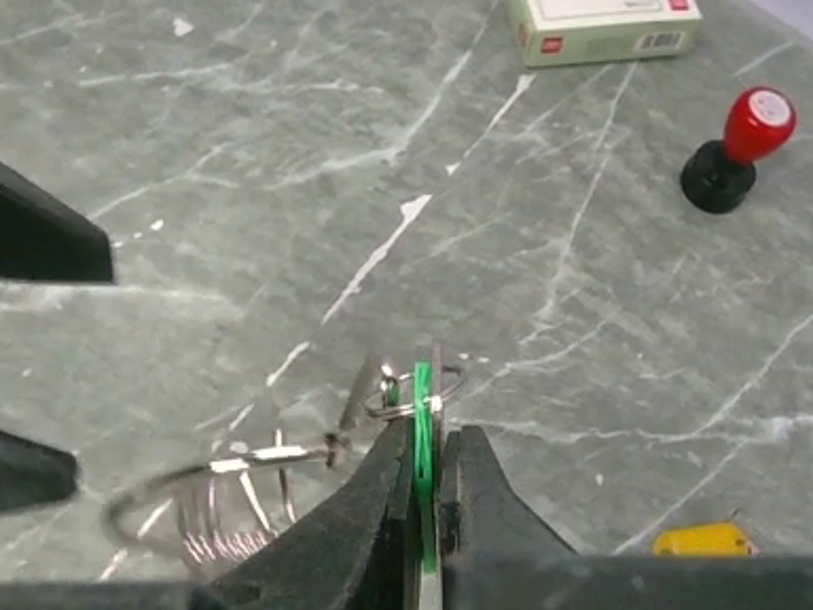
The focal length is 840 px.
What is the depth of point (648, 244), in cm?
48.5
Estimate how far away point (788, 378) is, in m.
0.466
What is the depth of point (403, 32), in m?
0.516
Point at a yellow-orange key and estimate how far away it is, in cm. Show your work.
Position in the image: (718, 539)
Edge pixels: (657, 540), (748, 540)
Size in pixels = 748 - 657 = 91 px
Actual size: about 4.7 cm
Depth = focal length * actual size / size in pixels = 840 * 4.7 / 91 = 43.4 cm
